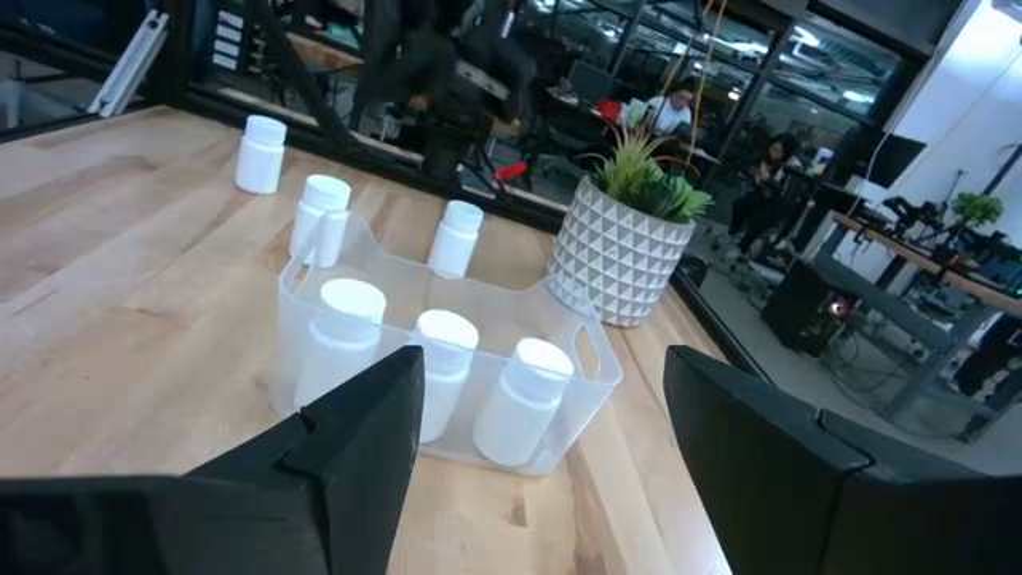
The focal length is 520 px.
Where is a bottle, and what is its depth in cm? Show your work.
Pixel: (522, 404)
Opposite edges: (491, 458), (555, 346)
Apparent size = √((555 - 491)² + (458 - 346)²) = 129 px
Actual size ≈ 7.7 cm
Distance from the camera = focal length × actual size / apparent size = 520 × 7.7 / 129 = 31.0 cm
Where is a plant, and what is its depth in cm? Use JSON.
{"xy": [978, 208], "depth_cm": 265.9}
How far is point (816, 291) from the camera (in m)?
3.12
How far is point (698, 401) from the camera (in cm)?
9.7
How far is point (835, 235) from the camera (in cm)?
343.1
